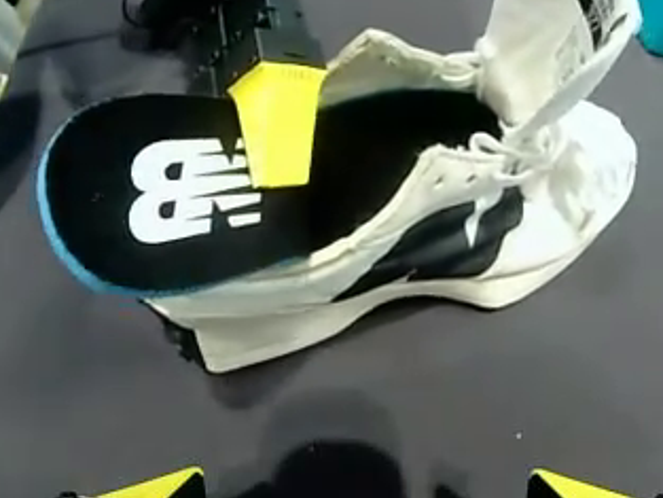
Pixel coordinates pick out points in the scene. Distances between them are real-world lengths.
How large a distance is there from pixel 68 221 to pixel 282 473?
0.170 meters

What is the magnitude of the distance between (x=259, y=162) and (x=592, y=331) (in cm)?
21.2

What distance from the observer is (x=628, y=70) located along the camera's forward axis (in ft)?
1.077

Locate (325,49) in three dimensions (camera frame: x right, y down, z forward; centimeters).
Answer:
(-0.7, -15.6, 32.5)

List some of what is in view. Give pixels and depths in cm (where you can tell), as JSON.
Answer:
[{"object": "insole", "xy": [191, 187]}, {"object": "shoe", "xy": [467, 200], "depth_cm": 15.4}]

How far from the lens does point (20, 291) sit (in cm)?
24.9

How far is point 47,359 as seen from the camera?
230 millimetres

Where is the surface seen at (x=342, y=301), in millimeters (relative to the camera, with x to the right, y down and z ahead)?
(5, 23, 196)

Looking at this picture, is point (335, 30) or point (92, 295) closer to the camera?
point (92, 295)

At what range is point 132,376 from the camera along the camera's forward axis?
0.739 ft

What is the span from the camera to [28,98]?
327 millimetres

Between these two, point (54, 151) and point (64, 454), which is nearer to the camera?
point (54, 151)

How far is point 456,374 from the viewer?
0.222 m

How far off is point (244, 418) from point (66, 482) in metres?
0.120

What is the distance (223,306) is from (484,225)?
10.7 cm

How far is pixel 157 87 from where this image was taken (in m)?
0.315

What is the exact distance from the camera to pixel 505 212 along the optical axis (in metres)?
0.172

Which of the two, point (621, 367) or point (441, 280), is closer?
point (441, 280)
